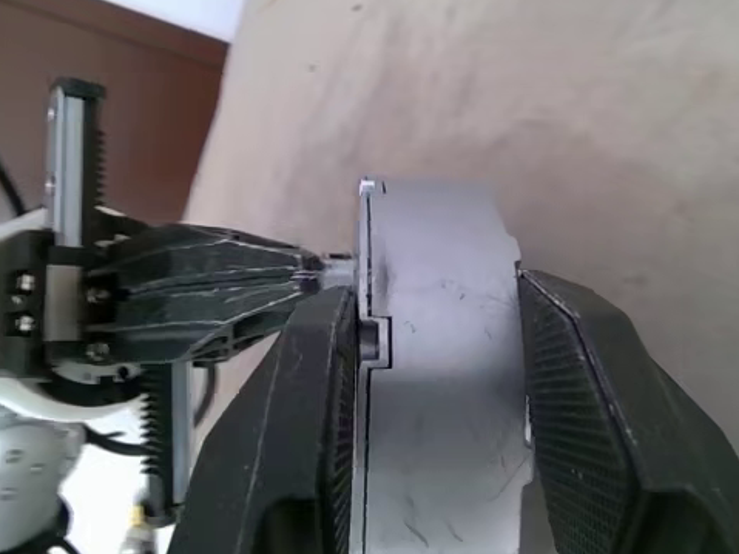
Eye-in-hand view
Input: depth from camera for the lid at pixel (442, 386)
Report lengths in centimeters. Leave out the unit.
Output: 9.0
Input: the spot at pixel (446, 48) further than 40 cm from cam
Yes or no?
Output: No.
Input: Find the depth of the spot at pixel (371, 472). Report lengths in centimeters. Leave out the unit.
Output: 9.1
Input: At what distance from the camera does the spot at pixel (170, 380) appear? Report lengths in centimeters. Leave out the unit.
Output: 15.6
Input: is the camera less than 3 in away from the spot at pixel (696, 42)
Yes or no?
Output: No.
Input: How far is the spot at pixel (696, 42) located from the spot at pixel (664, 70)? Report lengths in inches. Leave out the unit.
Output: 0.3
